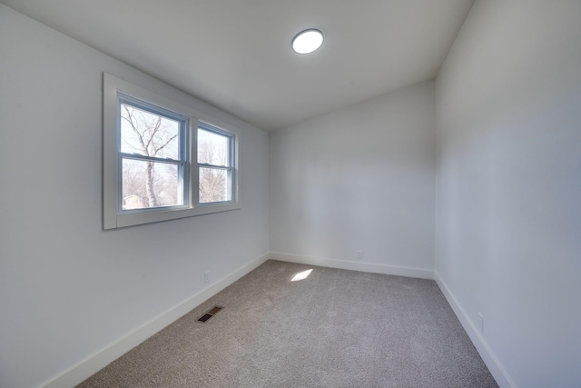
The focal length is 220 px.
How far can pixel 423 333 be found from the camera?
1943mm

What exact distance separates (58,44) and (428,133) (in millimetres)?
3776

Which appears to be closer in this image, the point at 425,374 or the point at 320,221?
the point at 425,374

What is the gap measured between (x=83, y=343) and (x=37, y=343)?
10.0 inches

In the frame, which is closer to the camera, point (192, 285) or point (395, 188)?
point (192, 285)

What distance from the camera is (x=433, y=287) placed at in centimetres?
282

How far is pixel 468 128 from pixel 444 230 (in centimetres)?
129

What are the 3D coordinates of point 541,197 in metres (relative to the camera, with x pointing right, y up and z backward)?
(1.28, -0.02, -1.11)

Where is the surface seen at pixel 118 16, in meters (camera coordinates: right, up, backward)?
(-1.03, 1.06, -1.31)

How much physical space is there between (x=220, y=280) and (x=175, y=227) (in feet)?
3.23

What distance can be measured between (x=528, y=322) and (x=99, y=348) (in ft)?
8.93

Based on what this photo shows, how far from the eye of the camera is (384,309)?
2338 millimetres

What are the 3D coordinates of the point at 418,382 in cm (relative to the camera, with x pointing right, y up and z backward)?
(85, -126, -146)

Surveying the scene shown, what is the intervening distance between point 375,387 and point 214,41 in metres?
2.66

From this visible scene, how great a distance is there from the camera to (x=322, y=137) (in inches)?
141

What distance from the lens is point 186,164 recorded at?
2328mm

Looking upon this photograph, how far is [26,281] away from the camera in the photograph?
1.26 meters

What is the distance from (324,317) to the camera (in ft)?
7.23

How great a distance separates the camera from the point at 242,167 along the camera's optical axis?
3.25m

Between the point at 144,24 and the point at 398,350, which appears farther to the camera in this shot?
the point at 398,350

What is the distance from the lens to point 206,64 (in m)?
1.88

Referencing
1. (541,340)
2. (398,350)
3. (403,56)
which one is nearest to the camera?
(541,340)

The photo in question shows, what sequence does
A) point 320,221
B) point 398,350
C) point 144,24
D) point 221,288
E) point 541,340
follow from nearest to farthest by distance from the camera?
point 541,340 → point 144,24 → point 398,350 → point 221,288 → point 320,221
